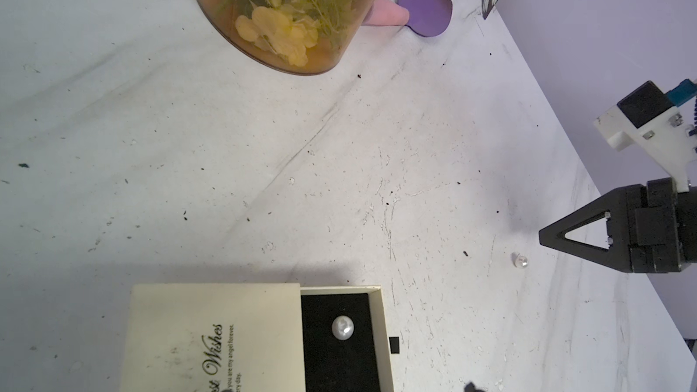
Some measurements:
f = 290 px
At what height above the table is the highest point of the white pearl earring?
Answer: 3.1 cm.
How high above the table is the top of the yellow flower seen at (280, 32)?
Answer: 4.6 cm.
